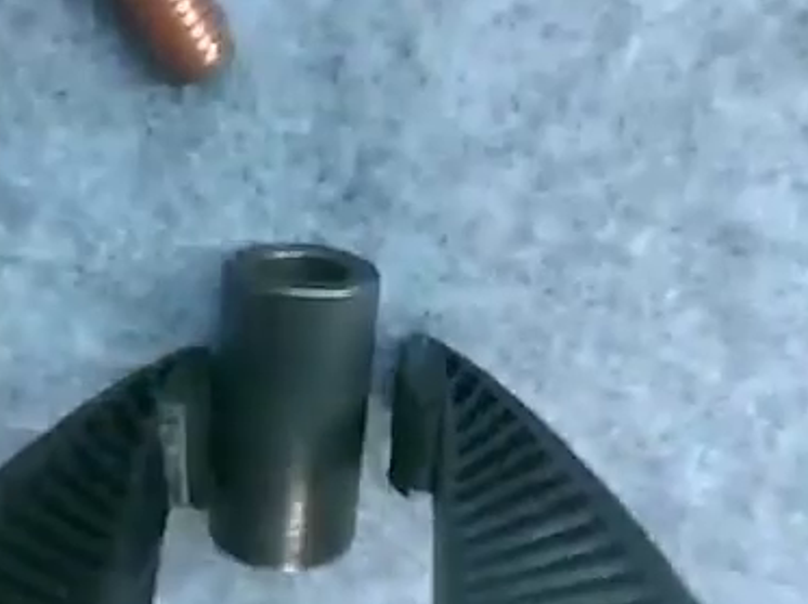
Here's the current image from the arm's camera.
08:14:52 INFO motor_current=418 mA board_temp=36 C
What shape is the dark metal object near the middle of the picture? It's a hollow cylinder, open at the top like a short piece of pipe.
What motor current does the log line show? 418 mA
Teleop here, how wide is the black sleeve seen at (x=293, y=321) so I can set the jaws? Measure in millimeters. Just about 18 mm.
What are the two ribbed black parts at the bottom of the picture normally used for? Gripping and holding objects
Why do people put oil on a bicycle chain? Oil cuts down friction and helps keep the chain from rusting.
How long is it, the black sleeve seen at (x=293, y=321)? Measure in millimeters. I make the black sleeve seen at (x=293, y=321) about 37 mm.
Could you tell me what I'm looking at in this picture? Two dark, ribbed gripper fingers reach up from the bottom, with a shiny, dark metal tube between them. Behind them is a pale, speckled blue-grey surface. Part of a copper-coloured, ridged object shows at the top left.
